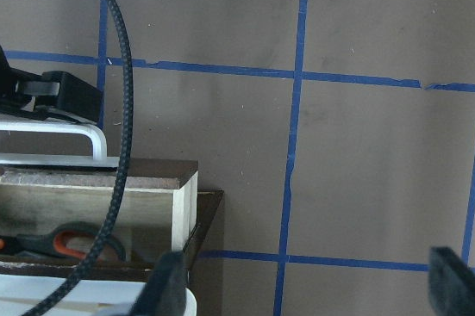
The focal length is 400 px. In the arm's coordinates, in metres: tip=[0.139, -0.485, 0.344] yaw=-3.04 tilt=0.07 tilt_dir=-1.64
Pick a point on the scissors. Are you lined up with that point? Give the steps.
Scissors: at (70, 240)
Where the gripper would land: (283, 149)
Error right in the image ≈ -0.211 m
Error up in the image ≈ -0.069 m
Image right, in the arm's axes = (cos(yaw), sin(yaw)) = (cos(-3.04), sin(-3.04)) = (-0.995, -0.101)
Image up, in the arm's axes = (-sin(yaw), cos(yaw)) = (0.101, -0.995)
Move = error right × image right + error up × image up = -0.211 × (-0.995, -0.101) + (-0.069) × (0.101, -0.995) = (0.203, 0.090) m
Target = tip + move = (0.139, -0.485) + (0.203, 0.090) = (0.342, -0.395) m
Length of the move = √(0.203² + 0.090²) = 0.222 m
Lined up (within 0.02 m)? 0.222 ≥ 0.02, so no
